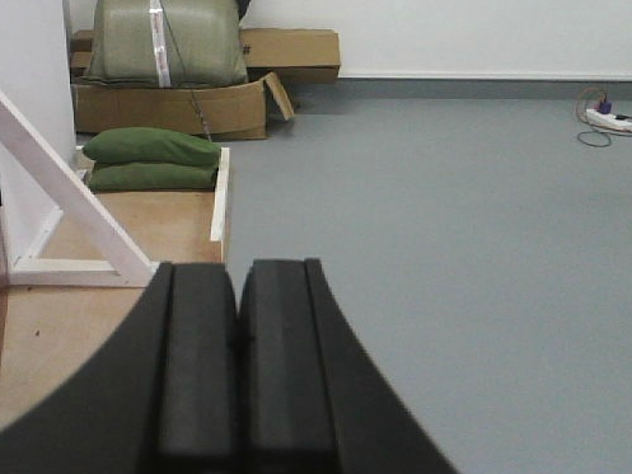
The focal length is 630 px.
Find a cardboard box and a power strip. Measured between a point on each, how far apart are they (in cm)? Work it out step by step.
Cardboard box: pixel (305, 55), depth ≈ 277.4 cm
Power strip: pixel (597, 118), depth ≈ 283.1 cm
Offset across the image ≈ 132.6 cm
Depth offset = 283.1 − 277.4 = 5.7 cm
Straight-line distance = √(offset across the image² + depth offset²) = √(132.6² + 5.7²) = 132.7 cm
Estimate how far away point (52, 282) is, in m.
1.671
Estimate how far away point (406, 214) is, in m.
2.072
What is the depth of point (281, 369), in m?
0.090
